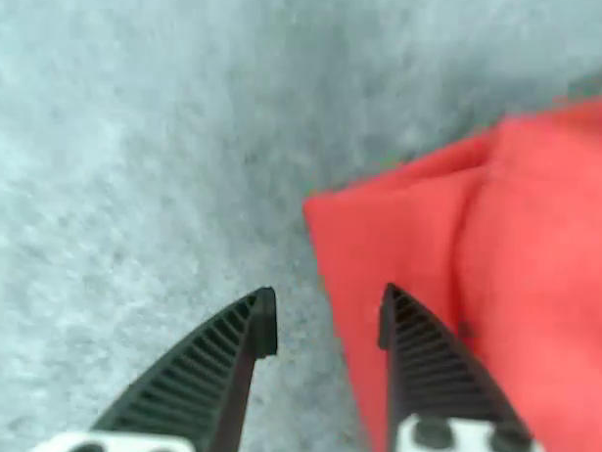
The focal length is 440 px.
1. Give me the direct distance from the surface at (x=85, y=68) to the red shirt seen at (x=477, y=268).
0.152 m
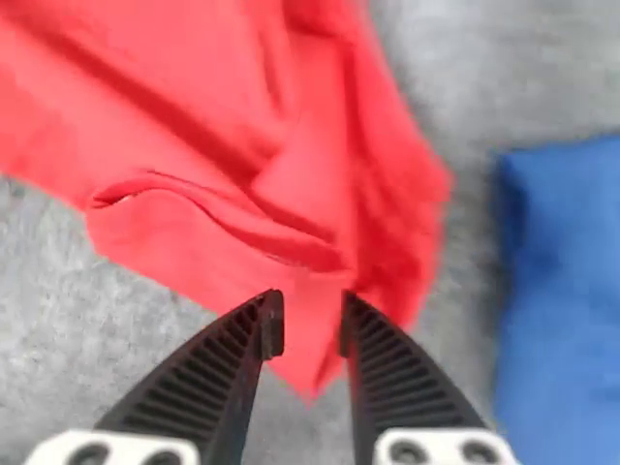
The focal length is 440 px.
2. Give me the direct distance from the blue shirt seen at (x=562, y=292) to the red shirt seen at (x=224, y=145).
0.150 m
